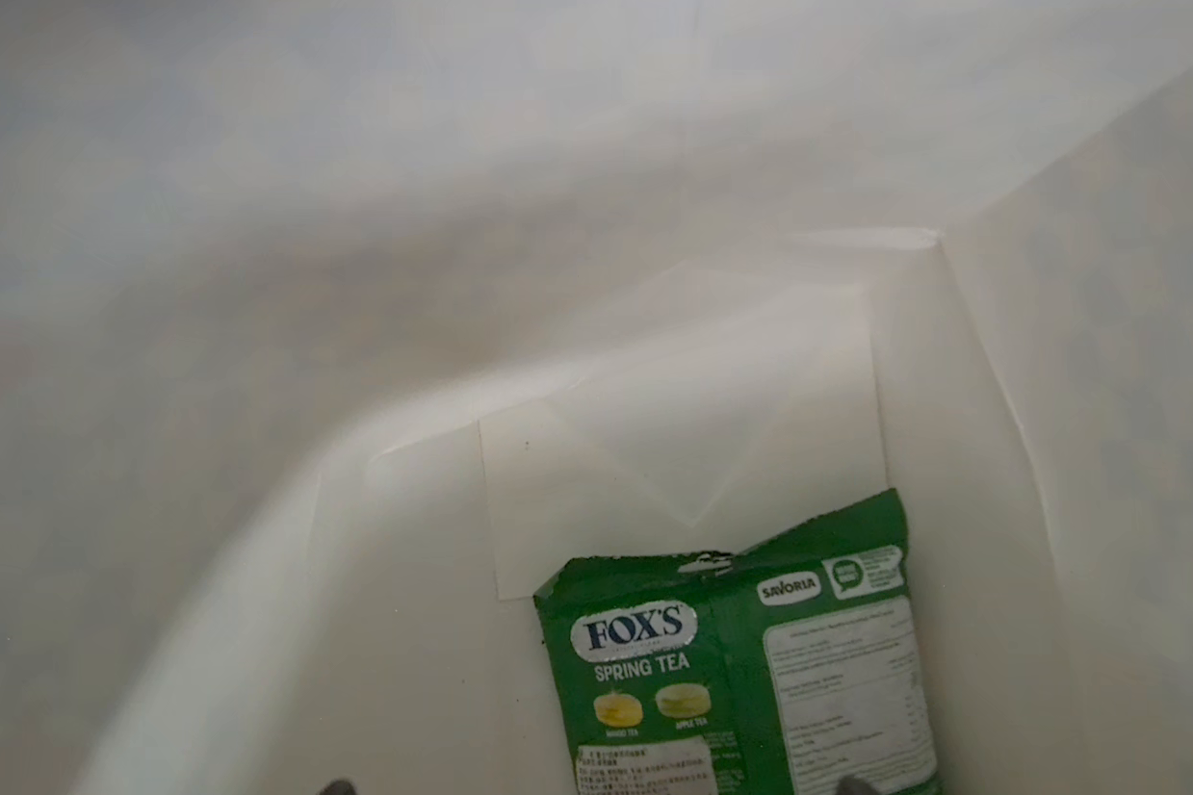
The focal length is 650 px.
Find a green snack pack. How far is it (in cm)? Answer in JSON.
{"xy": [739, 669], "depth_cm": 21.6}
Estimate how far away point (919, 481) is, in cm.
21.6
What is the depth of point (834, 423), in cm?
23.9
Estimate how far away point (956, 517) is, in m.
0.198
